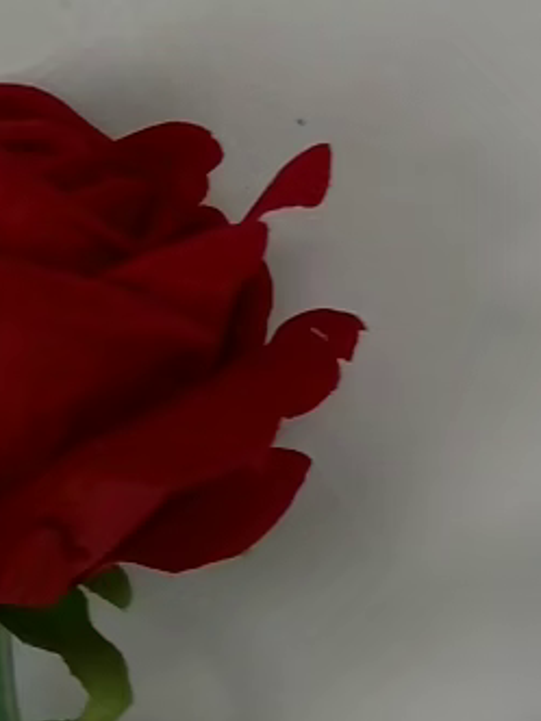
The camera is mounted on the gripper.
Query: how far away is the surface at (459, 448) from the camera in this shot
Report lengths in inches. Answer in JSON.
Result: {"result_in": 5.6}
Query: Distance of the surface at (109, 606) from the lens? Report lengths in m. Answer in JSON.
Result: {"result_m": 0.171}
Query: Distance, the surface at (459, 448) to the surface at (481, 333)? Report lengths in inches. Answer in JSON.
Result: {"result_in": 0.8}
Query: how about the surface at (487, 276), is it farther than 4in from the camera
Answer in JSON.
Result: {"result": true}
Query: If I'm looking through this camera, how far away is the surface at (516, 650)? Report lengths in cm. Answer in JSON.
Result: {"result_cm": 15.5}
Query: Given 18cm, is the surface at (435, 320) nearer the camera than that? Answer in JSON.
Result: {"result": true}
